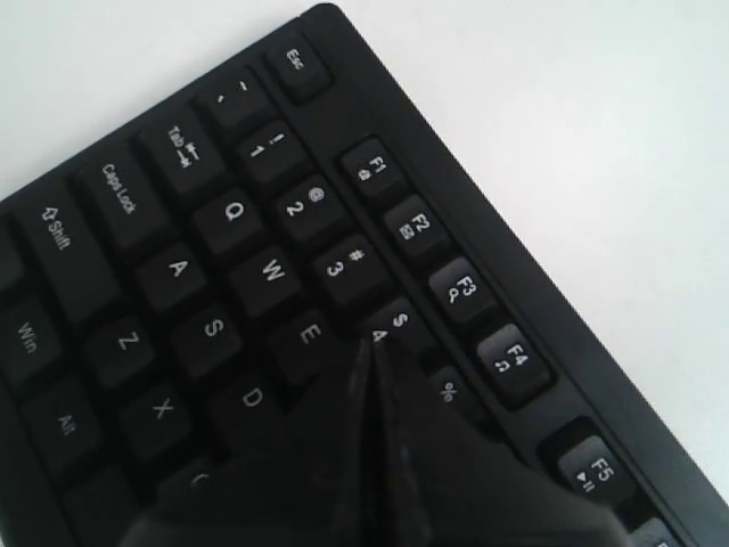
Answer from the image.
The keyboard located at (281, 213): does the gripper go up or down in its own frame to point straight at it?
Up
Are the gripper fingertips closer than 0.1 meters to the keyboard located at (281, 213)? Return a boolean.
True
